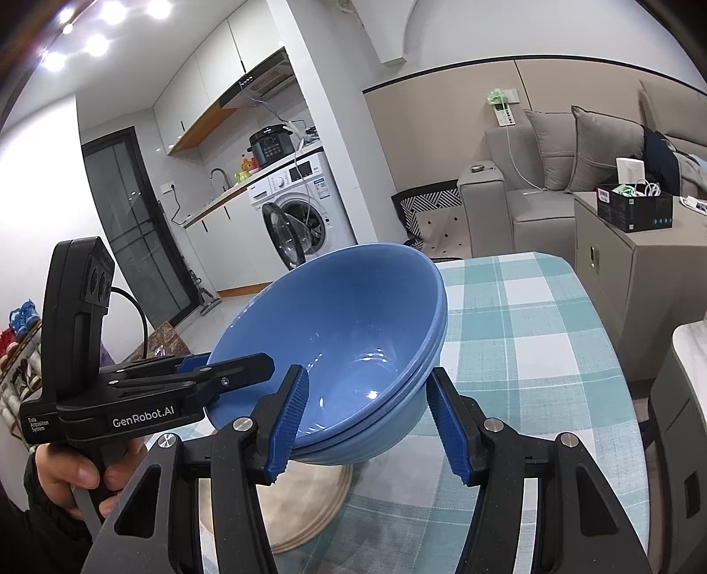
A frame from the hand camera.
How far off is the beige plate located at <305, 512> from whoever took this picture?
195 mm.
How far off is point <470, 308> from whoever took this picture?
402 mm.
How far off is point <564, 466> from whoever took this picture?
50 mm.
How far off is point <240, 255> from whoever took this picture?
2074 mm.
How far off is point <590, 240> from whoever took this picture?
534 mm.
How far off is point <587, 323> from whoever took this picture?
274 mm.
